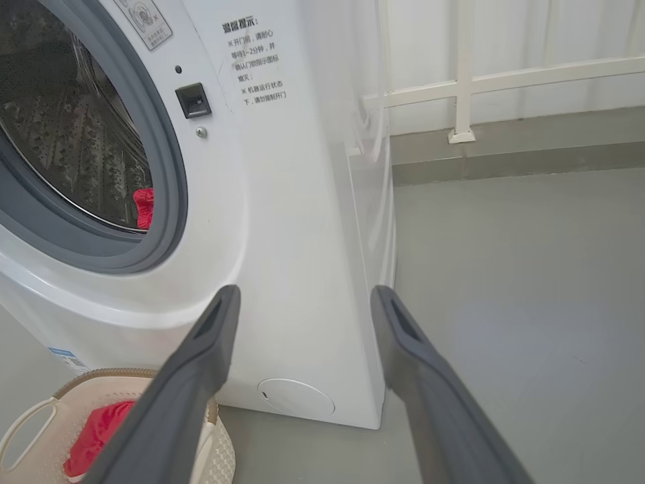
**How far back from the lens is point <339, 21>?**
9.6 inches

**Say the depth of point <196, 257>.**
13.2 inches

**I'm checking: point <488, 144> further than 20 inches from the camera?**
yes

